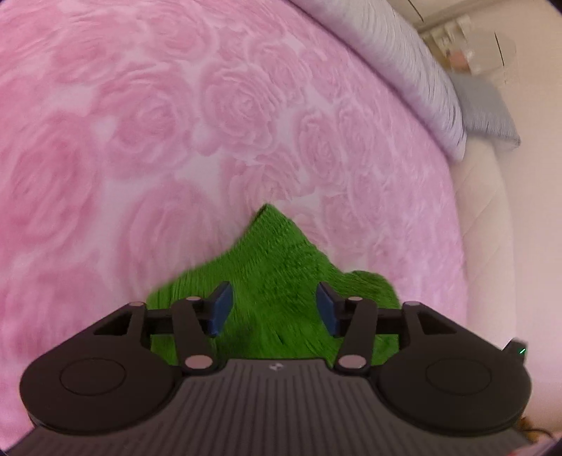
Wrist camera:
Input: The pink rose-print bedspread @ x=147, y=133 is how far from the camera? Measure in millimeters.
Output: I'd say 221 mm.
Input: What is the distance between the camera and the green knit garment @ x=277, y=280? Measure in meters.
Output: 0.235 m from the camera.
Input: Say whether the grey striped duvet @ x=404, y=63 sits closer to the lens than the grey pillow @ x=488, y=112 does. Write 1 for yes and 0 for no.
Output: 1
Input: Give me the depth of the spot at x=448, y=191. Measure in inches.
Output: About 35.7 in.
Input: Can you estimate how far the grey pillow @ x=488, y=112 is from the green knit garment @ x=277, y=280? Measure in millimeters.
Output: About 1261 mm apart.
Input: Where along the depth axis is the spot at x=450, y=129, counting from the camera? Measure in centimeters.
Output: Close to 80.6 cm.
